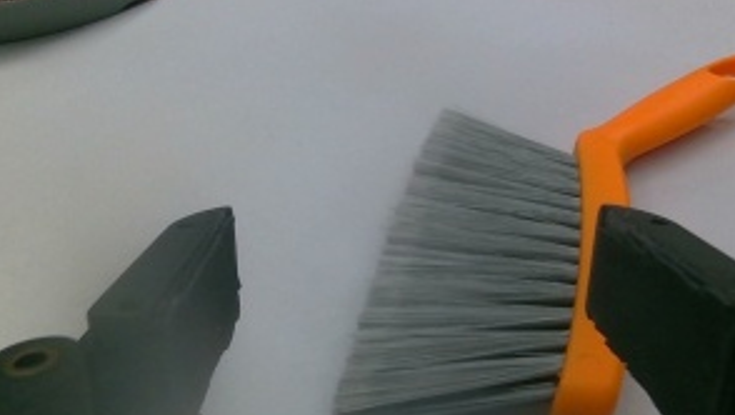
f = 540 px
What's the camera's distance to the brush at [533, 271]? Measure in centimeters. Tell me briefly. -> Seen from the camera, the brush at [533, 271] lies at a depth of 17.1 cm.
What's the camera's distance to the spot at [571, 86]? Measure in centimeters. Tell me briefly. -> Seen from the camera, the spot at [571, 86] lies at a depth of 26.5 cm.
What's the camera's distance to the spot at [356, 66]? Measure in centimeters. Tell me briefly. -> Seen from the camera, the spot at [356, 66] lies at a depth of 29.6 cm.
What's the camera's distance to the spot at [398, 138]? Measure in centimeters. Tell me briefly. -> Seen from the camera, the spot at [398, 138] lies at a depth of 24.6 cm.
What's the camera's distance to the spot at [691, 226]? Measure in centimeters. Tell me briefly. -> Seen from the camera, the spot at [691, 226] lies at a depth of 19.4 cm.
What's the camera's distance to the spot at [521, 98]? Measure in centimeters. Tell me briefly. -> Seen from the camera, the spot at [521, 98] lies at a depth of 26.0 cm.
